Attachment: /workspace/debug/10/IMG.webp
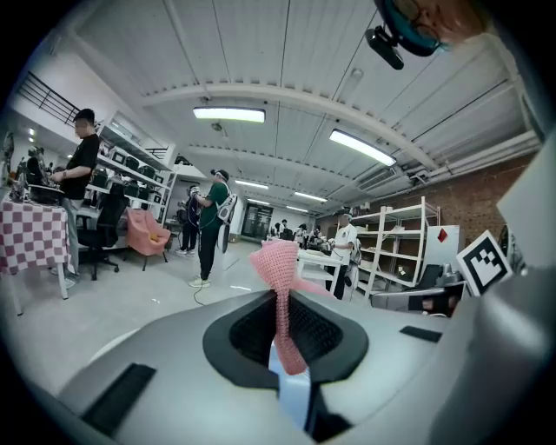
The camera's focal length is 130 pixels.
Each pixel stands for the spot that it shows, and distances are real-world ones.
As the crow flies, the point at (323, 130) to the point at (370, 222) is 2.64 m.
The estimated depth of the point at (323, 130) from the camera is 1.99 m.
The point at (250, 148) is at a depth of 2.97 m.
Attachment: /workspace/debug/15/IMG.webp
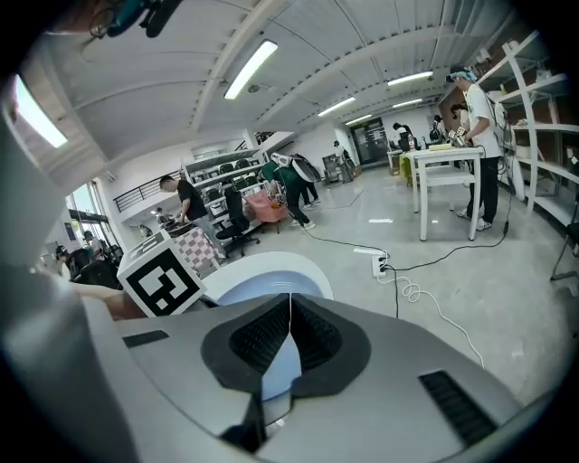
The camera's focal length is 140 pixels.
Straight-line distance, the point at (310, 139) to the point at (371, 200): 3.93 m.
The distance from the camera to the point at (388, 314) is 0.64 m.
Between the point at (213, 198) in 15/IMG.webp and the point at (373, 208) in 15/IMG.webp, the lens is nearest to the point at (373, 208) in 15/IMG.webp.
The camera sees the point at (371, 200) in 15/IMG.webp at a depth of 2.39 m.
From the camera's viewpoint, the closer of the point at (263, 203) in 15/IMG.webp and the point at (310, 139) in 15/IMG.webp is the point at (263, 203) in 15/IMG.webp.
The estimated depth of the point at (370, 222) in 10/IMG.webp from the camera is 3.21 m.
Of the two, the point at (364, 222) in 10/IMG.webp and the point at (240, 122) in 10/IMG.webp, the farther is the point at (364, 222) in 10/IMG.webp.
